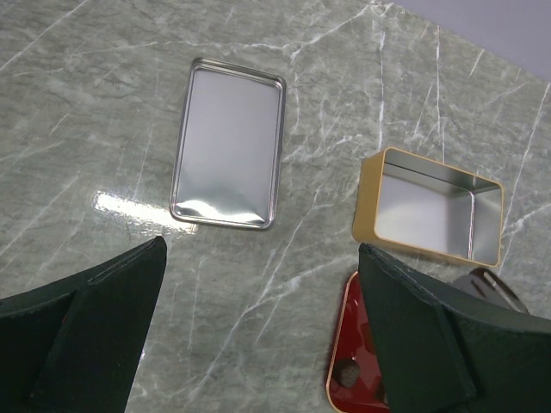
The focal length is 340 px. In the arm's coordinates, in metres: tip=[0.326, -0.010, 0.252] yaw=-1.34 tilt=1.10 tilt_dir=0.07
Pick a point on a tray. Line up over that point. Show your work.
Tray: pixel (349, 344)
Where the gripper would land: (203, 264)
Gap right in the image ≈ 0.178 m
Gap up in the image ≈ -0.092 m
Image right, in the arm's axes = (cos(yaw), sin(yaw)) = (cos(-1.34), sin(-1.34)) = (0.229, -0.973)
Image up, in the arm's axes = (-sin(yaw), cos(yaw)) = (0.973, 0.229)
Move = gap right × image right + gap up × image up = 0.178 × (0.229, -0.973) + (-0.092) × (0.973, 0.229) = (-0.049, -0.194) m
Target = tip + move = (0.326, -0.010) + (-0.049, -0.194) = (0.277, -0.204) m
Distance to move = √((-0.049)² + (-0.194)²) = 0.200 m
Lined up before the move (within 0.02 m)? 0.200 ≥ 0.02, so no
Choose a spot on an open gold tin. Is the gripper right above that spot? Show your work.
Open gold tin: pixel (428, 206)
Where the gripper would land: (203, 264)
Gap right in the image ≈ 0.305 m
Gap up in the image ≈ 0.086 m
Image right, in the arm's axes = (cos(yaw), sin(yaw)) = (cos(-1.34), sin(-1.34)) = (0.229, -0.973)
Image up, in the arm's axes = (-sin(yaw), cos(yaw)) = (0.973, 0.229)
Move = gap right × image right + gap up × image up = 0.305 × (0.229, -0.973) + 0.086 × (0.973, 0.229) = (0.154, -0.277) m
Target = tip + move = (0.326, -0.010) + (0.154, -0.277) = (0.480, -0.287) m
Distance to move = √(0.154² + (-0.277)²) = 0.317 m
Lined up (within 0.02 m)? 0.317 ≥ 0.02, so no
